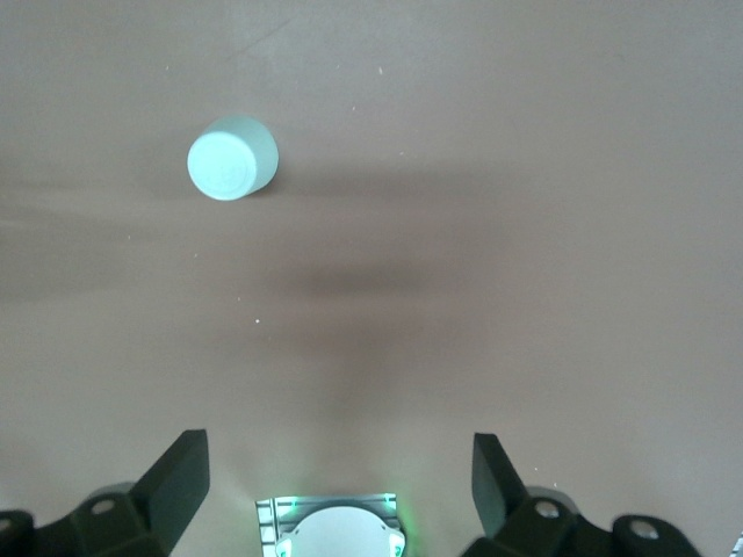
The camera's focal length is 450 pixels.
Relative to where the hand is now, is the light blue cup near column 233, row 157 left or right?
left
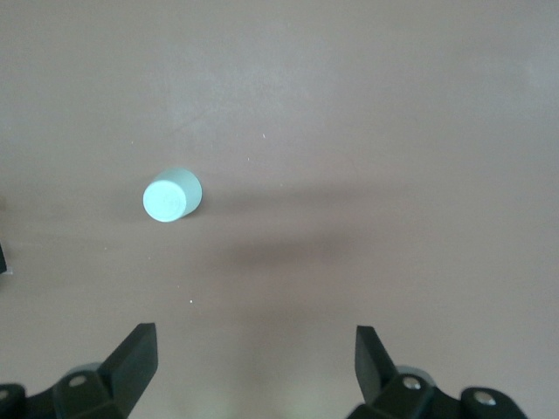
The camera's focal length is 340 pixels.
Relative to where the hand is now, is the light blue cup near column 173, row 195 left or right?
left
